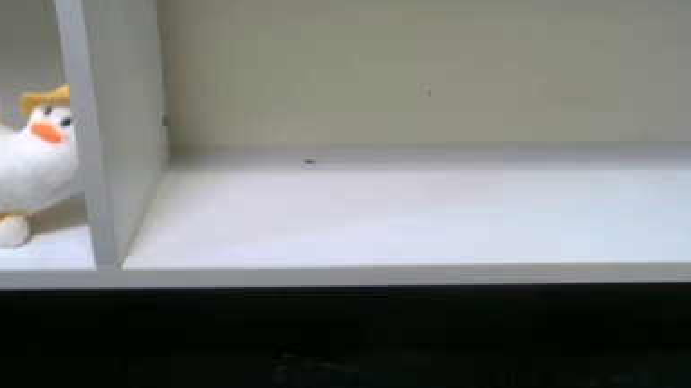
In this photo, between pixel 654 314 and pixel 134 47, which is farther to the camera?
pixel 654 314

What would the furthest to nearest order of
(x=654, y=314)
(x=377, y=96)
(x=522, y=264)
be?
(x=377, y=96)
(x=654, y=314)
(x=522, y=264)

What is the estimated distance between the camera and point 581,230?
38.0 centimetres

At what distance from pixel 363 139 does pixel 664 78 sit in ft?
0.770

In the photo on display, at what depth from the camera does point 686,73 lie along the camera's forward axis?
19.56 inches

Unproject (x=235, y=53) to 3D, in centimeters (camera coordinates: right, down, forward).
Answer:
(-8.3, -10.5, 44.5)

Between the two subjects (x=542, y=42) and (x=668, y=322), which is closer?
(x=668, y=322)

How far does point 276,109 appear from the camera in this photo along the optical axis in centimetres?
46.5

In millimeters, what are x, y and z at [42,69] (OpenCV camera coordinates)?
(-216, -89, 403)

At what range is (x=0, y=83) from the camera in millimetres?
403

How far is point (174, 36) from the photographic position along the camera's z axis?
434 millimetres

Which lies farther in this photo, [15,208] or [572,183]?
[572,183]

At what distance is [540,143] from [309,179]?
19.9cm

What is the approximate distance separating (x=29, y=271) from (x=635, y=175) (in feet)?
1.371

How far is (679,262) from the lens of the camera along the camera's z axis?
1.160ft

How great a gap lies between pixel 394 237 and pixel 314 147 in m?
0.149

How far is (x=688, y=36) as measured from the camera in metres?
0.486

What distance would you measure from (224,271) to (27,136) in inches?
5.28

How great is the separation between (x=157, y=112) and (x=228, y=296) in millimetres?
143

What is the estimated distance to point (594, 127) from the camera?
0.505 meters

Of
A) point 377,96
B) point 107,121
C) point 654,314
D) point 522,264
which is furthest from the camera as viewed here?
point 377,96

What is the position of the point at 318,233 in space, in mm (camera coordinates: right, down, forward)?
(-17, 25, 361)

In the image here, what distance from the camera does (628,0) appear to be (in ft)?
1.540
